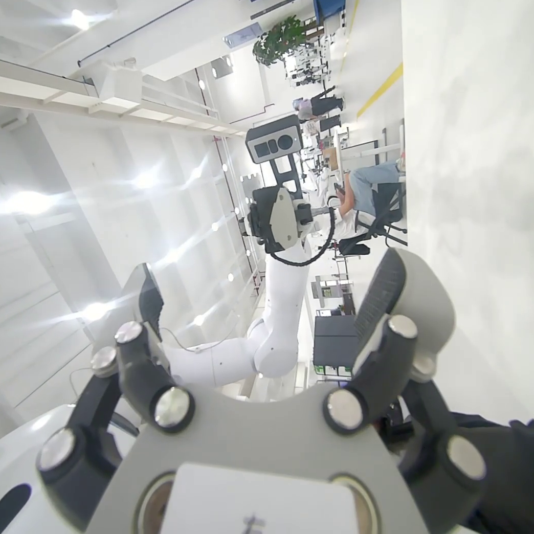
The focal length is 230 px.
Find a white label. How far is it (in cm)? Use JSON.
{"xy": [209, 499], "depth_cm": 4.6}
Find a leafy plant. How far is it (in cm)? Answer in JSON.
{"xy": [287, 36], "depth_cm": 454.9}
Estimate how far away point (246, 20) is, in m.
4.129
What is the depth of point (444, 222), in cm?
27.8
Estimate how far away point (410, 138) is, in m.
0.358
